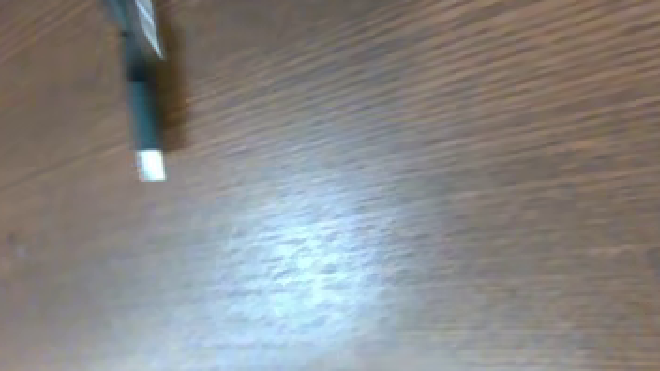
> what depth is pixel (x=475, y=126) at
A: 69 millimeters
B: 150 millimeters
B
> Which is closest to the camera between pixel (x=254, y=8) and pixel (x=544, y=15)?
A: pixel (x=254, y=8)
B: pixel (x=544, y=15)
B
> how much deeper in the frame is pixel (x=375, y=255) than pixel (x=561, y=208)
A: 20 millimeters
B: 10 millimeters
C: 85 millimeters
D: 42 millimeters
D
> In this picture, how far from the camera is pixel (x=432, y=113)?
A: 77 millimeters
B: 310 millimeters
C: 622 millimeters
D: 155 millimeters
D
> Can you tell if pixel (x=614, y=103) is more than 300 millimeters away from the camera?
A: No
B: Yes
A
